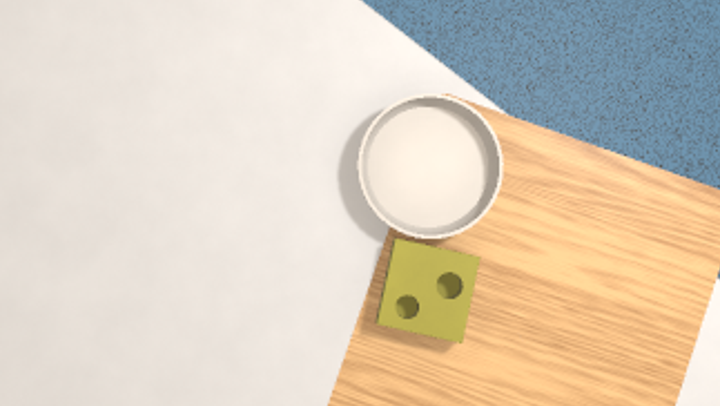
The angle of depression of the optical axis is 88°.
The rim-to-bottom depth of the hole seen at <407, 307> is 0.022m.
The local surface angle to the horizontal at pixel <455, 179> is 0°.
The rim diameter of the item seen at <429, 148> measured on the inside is 0.132m.
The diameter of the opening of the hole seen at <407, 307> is 0.023m.
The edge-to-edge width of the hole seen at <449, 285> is 0.026m.
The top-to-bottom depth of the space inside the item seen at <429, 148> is 0.025m.
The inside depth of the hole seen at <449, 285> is 0.026m.
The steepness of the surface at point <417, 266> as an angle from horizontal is 0°.
